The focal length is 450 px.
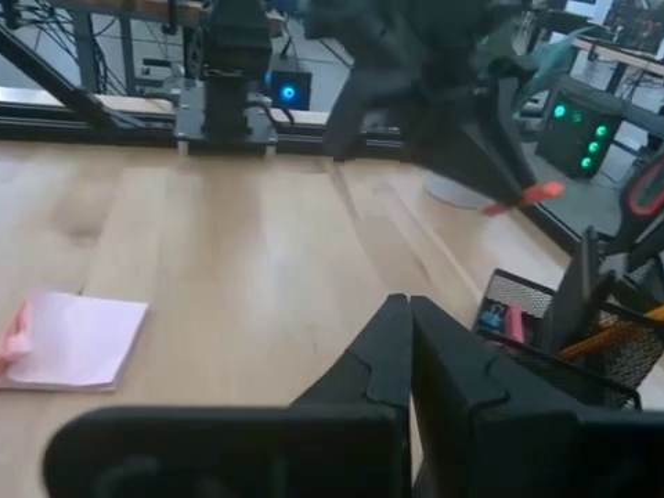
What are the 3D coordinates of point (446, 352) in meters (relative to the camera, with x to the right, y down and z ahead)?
(0.019, 0.017, 0.074)

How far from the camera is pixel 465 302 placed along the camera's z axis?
395 millimetres

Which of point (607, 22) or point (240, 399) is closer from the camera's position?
point (240, 399)

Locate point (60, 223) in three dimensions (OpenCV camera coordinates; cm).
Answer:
(-23.9, -2.3, 41.2)

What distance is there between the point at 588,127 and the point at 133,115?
317.6 centimetres

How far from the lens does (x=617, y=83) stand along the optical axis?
318.9cm

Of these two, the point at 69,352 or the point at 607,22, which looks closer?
the point at 69,352

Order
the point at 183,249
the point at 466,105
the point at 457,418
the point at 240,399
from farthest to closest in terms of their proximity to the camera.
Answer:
the point at 183,249 → the point at 240,399 → the point at 466,105 → the point at 457,418

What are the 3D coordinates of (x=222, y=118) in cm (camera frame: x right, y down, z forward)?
(-13.8, -16.6, 58.0)

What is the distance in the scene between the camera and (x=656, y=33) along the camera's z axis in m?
2.90

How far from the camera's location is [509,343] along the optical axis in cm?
28.3

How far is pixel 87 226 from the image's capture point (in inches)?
16.37

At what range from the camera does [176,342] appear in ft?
1.04

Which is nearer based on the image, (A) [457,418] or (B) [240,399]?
(A) [457,418]

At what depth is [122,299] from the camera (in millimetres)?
343

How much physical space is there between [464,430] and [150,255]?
1.219 ft

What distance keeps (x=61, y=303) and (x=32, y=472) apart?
0.12m

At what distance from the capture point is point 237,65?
0.54 m

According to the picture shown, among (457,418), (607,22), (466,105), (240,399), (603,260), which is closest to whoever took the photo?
(457,418)

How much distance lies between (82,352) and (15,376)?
0.03 m

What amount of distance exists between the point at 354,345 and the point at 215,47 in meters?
0.52

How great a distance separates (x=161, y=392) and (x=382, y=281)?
203mm

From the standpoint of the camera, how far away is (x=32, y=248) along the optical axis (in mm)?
380
